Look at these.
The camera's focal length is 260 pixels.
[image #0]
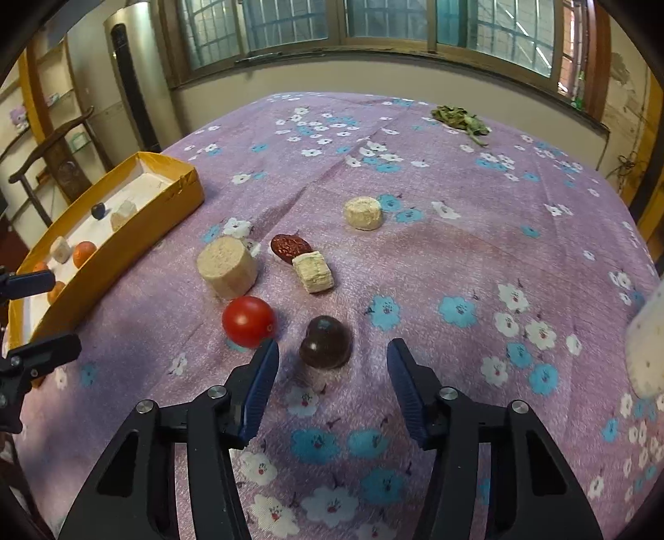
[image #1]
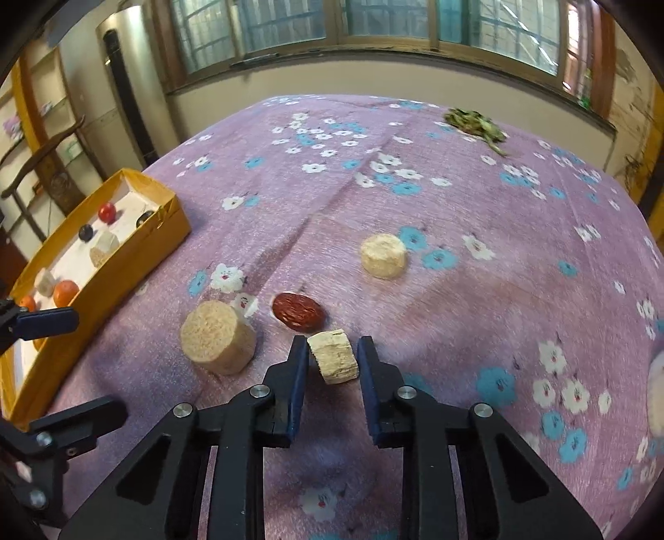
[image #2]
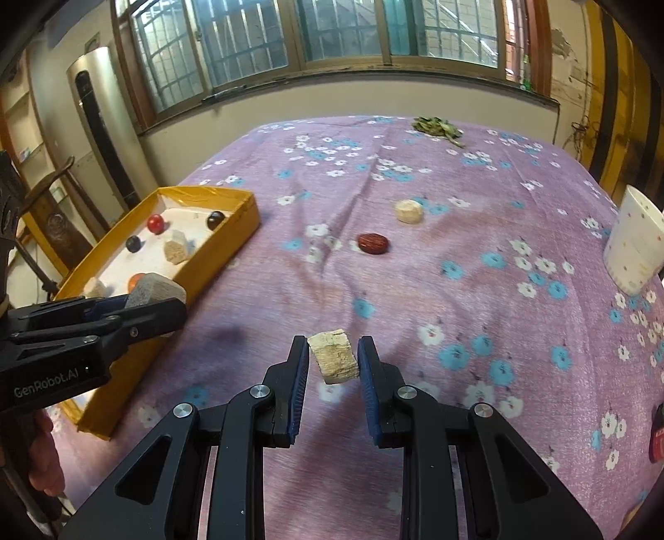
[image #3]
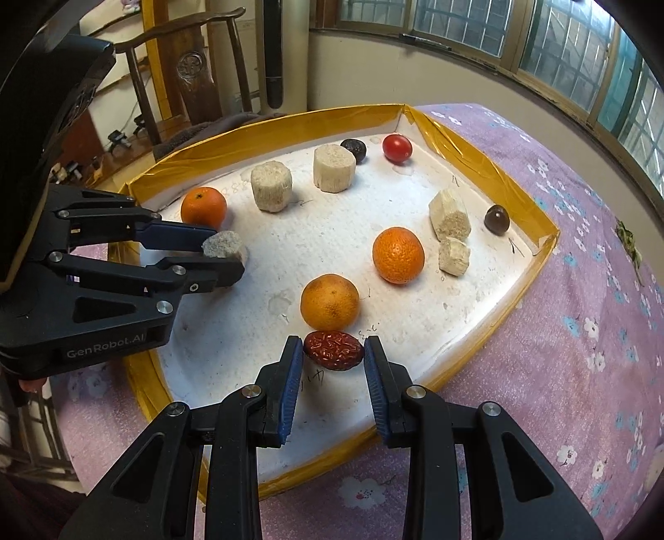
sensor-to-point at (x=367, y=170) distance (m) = 0.224
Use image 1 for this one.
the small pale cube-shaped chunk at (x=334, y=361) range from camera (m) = 0.109
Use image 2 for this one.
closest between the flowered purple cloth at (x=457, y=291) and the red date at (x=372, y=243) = flowered purple cloth
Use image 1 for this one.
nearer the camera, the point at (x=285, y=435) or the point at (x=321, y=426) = point at (x=285, y=435)
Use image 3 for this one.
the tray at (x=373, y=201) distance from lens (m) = 0.202
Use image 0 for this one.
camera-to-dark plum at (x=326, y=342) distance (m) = 0.121
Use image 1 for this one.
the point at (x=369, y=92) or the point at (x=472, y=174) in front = point at (x=472, y=174)
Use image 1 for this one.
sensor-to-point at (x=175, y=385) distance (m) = 0.122
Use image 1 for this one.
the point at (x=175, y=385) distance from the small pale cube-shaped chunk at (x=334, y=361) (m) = 0.098
